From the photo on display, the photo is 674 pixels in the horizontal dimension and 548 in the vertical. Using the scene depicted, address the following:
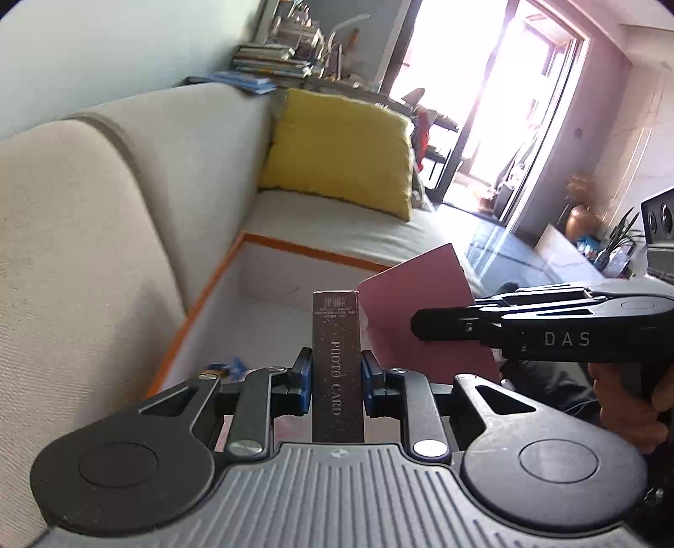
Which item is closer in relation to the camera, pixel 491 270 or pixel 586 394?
pixel 586 394

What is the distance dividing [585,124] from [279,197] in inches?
100.65

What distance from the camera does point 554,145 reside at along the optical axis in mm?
1818

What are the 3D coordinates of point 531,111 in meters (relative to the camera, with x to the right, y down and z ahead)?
(1.881, -1.724, 2.260)

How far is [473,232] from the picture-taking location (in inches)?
83.90

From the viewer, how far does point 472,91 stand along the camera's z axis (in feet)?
5.835

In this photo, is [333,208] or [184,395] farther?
[333,208]

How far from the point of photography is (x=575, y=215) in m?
1.816

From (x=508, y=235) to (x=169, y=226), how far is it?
2564 millimetres

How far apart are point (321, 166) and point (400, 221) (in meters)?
0.250

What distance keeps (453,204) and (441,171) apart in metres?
0.395

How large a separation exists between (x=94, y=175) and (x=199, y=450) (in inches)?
11.30

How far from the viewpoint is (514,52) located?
193.4 centimetres

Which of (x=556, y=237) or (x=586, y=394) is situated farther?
(x=556, y=237)

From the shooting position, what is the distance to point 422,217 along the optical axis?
89.1 centimetres

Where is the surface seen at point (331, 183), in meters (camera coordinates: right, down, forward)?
(-0.013, -0.272, 0.779)

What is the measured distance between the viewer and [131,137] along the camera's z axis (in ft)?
0.881

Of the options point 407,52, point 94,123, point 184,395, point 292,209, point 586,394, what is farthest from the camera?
point 407,52

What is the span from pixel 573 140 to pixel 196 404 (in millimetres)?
2811

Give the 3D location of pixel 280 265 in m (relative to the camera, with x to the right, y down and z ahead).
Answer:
(-0.073, -0.031, 0.406)

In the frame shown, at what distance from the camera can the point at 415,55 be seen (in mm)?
1643

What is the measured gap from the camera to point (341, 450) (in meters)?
0.063

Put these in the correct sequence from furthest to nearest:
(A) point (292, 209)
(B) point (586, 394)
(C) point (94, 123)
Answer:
(A) point (292, 209)
(B) point (586, 394)
(C) point (94, 123)
